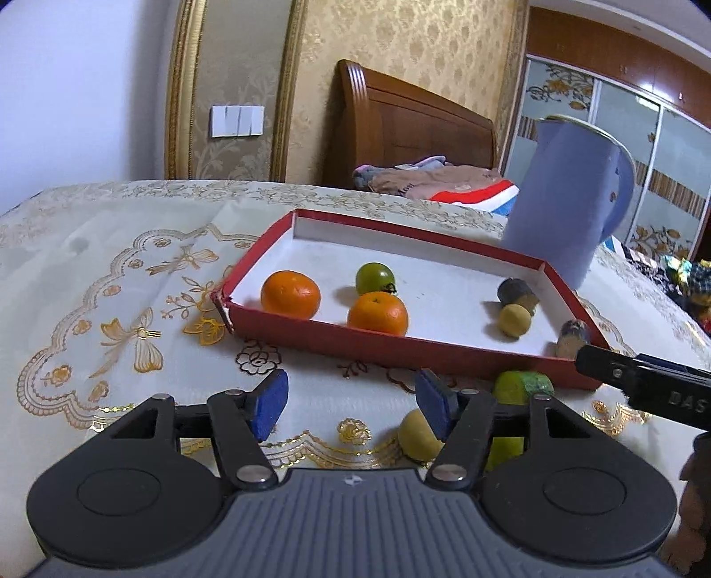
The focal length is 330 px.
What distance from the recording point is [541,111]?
2700 mm

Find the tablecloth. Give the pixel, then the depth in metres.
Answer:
(111,276), 0.259 metres

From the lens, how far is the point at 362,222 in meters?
0.37

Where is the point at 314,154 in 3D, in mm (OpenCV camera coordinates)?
(-140, -519, 1144)

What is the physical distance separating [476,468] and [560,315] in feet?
1.06

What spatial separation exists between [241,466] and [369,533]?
0.103ft

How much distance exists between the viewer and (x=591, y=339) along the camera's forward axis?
0.25 metres

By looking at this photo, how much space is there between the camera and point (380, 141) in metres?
1.22

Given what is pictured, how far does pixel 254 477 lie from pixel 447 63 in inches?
82.17

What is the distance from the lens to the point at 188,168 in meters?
0.76

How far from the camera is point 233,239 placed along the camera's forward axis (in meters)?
0.36

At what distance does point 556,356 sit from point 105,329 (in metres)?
0.38

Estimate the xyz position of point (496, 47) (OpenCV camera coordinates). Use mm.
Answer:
(1115, -1929, 1863)

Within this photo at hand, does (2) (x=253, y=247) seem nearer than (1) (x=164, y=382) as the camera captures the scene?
No

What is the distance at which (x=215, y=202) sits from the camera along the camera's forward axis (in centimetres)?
46.0

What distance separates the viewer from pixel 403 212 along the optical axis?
0.54 metres

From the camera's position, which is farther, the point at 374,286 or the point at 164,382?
the point at 374,286

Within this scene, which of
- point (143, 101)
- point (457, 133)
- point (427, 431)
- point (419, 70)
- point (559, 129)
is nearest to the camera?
point (427, 431)
